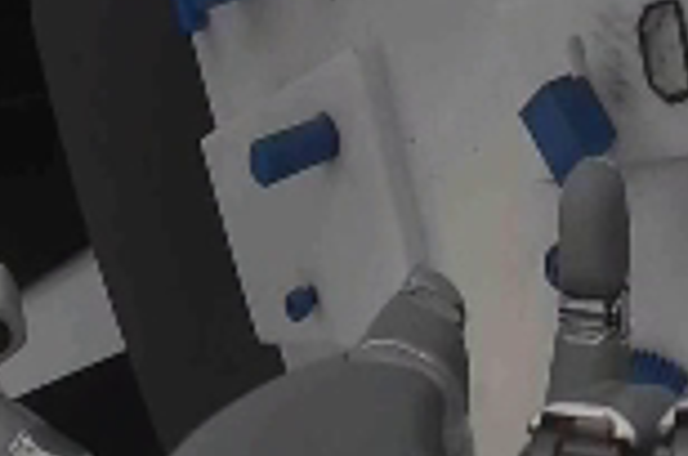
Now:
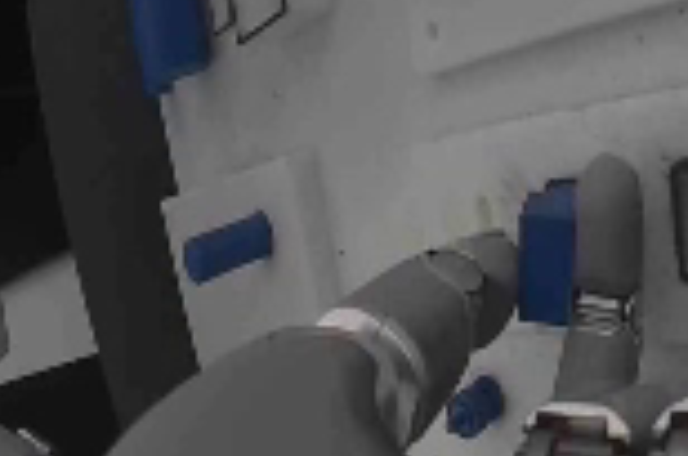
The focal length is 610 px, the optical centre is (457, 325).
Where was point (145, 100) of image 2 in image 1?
[178, 40]
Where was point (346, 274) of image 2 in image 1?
[418, 164]
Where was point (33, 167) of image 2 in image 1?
[40, 173]
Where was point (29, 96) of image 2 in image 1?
[31, 102]
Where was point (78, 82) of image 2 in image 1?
[99, 50]
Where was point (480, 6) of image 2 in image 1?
out of view
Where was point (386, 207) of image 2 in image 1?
[462, 80]
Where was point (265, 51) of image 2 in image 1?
out of view
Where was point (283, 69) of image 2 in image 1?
out of view
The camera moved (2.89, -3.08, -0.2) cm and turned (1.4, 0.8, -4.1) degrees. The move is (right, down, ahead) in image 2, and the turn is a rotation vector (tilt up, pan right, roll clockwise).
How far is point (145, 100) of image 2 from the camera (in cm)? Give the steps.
Same point in image 1: (178, 40)
Lens distortion: too large to triangulate
Depth by eye ~ 35.5 cm
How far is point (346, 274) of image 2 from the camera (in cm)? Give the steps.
Same point in image 1: (418, 164)
Lens distortion: too large to triangulate
Depth by eye ~ 24.0 cm
